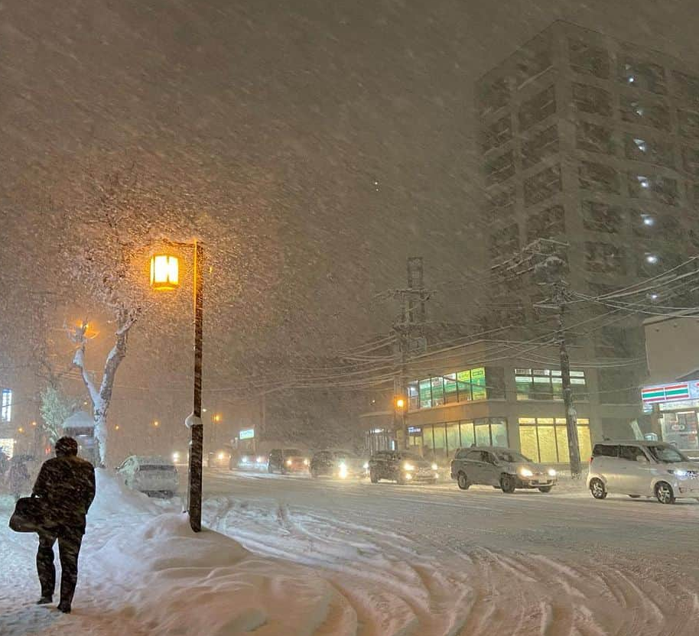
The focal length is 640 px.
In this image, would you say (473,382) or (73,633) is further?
(473,382)

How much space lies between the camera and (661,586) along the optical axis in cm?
700

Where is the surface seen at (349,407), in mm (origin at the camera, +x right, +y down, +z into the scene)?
(-22, 9068, 64488)

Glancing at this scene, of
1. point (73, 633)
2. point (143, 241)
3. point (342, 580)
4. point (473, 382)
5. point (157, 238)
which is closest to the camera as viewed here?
point (73, 633)

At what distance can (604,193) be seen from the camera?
6134cm

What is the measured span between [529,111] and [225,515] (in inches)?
2414

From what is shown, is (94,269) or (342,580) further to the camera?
(94,269)

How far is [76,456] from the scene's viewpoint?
22.9ft

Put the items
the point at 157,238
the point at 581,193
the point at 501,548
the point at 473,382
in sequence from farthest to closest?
1. the point at 581,193
2. the point at 473,382
3. the point at 157,238
4. the point at 501,548

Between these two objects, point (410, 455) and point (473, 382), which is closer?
point (410, 455)

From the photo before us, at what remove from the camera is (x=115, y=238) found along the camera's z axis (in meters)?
19.8

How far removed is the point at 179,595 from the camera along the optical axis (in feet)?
20.6

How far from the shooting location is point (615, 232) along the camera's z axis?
60.2 metres

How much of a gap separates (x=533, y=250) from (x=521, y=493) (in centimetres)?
1141

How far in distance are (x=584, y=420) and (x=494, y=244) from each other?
2923 cm

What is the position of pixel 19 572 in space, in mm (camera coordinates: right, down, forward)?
(-4323, 3336, 8374)

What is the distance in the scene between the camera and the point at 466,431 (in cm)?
4150

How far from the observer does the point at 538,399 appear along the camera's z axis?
40716 mm

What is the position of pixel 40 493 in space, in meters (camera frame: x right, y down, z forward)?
(-3.18, 1.81, 6.60)

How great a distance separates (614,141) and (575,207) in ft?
31.6

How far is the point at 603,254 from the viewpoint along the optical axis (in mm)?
59316

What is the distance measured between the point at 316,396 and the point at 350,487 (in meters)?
40.3

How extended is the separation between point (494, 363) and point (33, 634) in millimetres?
36531
